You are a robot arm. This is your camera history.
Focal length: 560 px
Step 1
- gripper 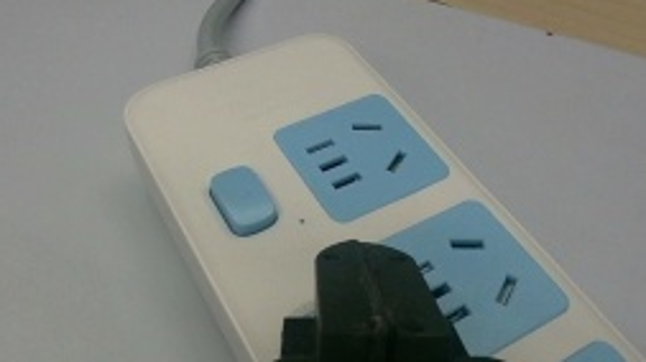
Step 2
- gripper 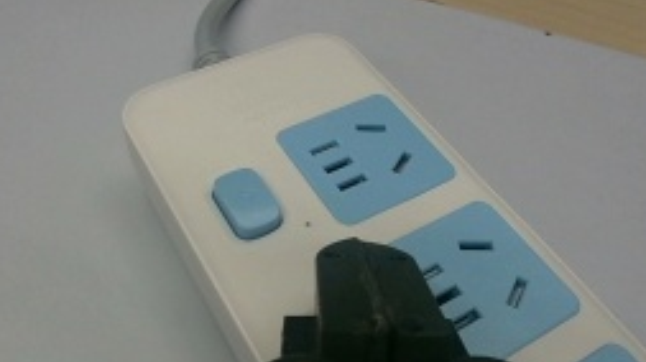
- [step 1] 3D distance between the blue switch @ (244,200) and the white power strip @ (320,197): 0.7 inches
